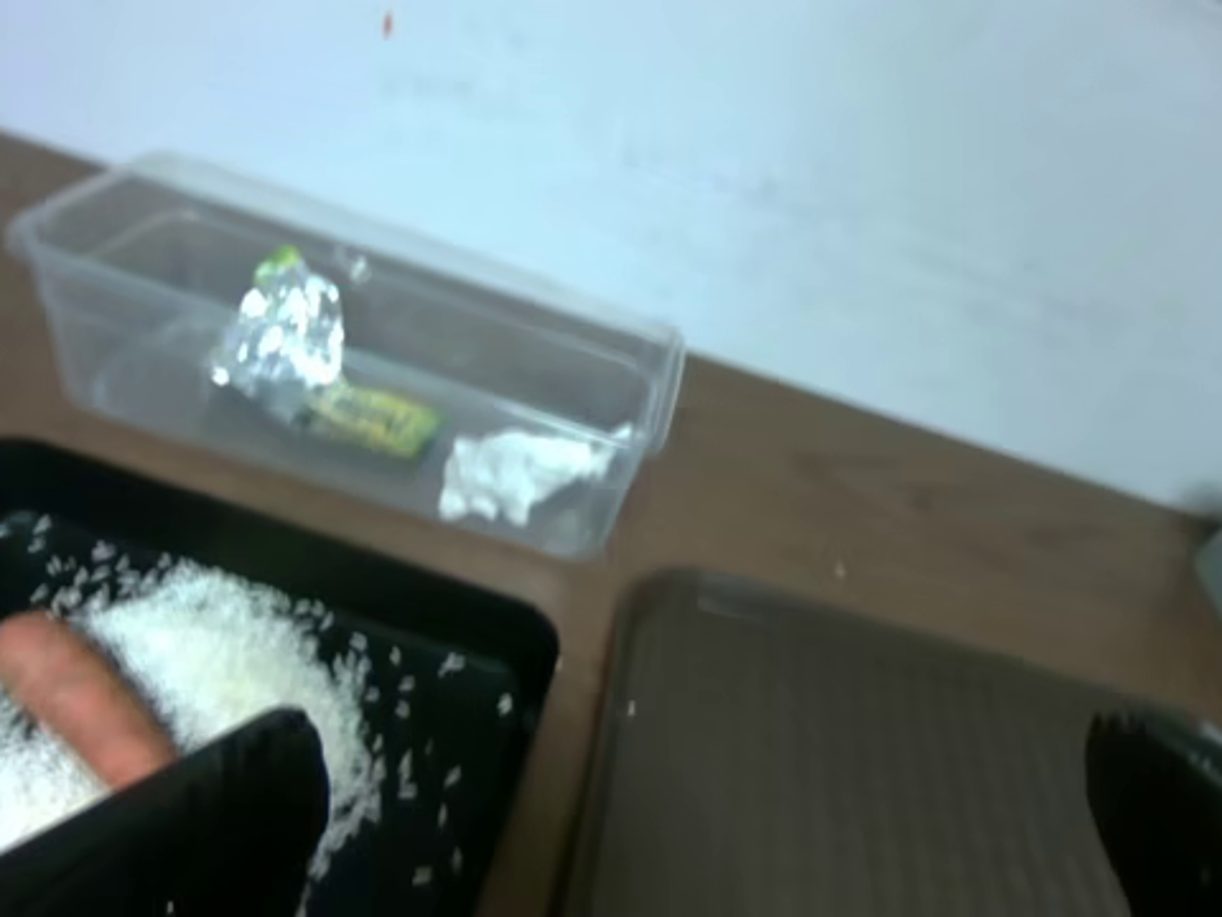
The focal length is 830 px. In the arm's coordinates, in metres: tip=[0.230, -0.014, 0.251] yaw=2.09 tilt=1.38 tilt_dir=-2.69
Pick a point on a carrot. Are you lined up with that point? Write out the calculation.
Carrot: pixel (62, 678)
Where the gripper would land, going straight down: below the image
Error right in the image ≈ -0.166 m
Error up in the image ≈ 0.135 m
Image right, in the arm's axes = (cos(yaw), sin(yaw)) = (cos(2.09), sin(2.09)) = (-0.496, 0.868)
Image up, in the arm's axes = (-sin(yaw), cos(yaw)) = (-0.868, -0.496)
Move = error right × image right + error up × image up = -0.166 × (-0.496, 0.868) + 0.135 × (-0.868, -0.496) = (-0.035, -0.211) m
Goal = tip + move = (0.230, -0.014) + (-0.035, -0.211) = (0.195, -0.225) m
Length of the move = √((-0.035)² + (-0.211)²) = 0.214 m
Lined up (within 0.02 m)? 0.214 ≥ 0.02, so no
